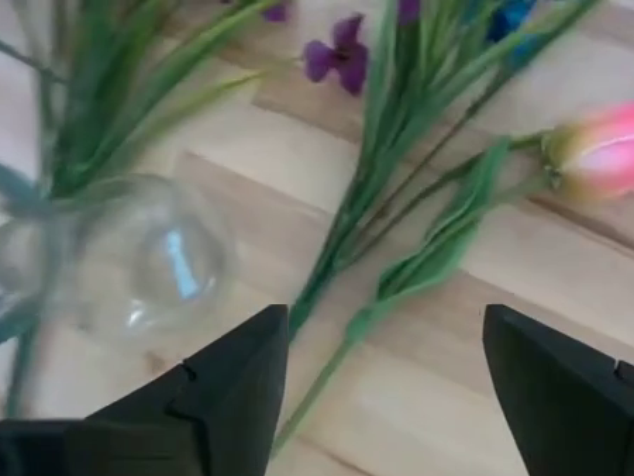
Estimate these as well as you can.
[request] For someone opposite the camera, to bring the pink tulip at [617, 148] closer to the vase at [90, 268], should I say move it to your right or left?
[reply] Right.
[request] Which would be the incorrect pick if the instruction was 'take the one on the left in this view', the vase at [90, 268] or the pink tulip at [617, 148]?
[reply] The pink tulip.
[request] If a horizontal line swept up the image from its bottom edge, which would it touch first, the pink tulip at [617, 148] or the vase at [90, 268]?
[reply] The vase.
